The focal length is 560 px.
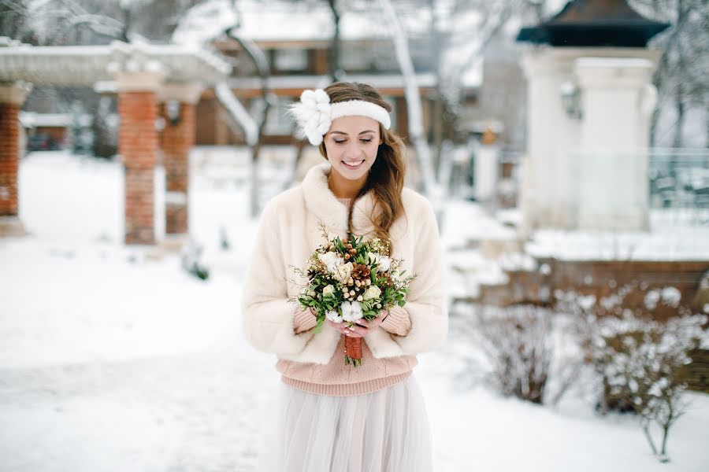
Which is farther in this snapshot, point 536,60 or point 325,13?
point 325,13

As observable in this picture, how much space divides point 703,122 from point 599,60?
16.0m

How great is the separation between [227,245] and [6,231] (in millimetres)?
4136

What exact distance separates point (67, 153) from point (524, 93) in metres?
25.7

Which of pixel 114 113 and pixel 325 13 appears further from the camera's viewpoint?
pixel 114 113

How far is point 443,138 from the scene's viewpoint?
61.0 feet

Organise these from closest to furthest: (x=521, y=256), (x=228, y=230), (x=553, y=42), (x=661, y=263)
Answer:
(x=661, y=263) → (x=521, y=256) → (x=553, y=42) → (x=228, y=230)

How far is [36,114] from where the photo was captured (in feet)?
76.1

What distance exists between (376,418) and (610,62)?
338 inches

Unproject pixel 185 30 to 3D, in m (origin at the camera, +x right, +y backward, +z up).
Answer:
(-5.63, -18.81, 6.87)

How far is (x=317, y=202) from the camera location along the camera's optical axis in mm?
2330

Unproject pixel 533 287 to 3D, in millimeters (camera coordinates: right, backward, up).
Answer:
(2230, -7023, -642)

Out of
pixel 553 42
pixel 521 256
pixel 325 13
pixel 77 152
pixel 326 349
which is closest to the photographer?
pixel 326 349

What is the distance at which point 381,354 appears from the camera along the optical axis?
223 centimetres

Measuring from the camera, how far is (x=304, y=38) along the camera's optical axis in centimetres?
2808

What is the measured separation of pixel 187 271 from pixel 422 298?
23.6 feet

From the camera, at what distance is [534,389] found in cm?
503

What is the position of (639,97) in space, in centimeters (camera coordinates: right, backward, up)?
(460, -912, 225)

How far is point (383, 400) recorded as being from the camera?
232 centimetres

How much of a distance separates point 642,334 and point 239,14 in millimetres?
13260

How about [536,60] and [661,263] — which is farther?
[536,60]

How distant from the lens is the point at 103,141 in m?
25.9

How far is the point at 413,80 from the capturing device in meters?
15.1
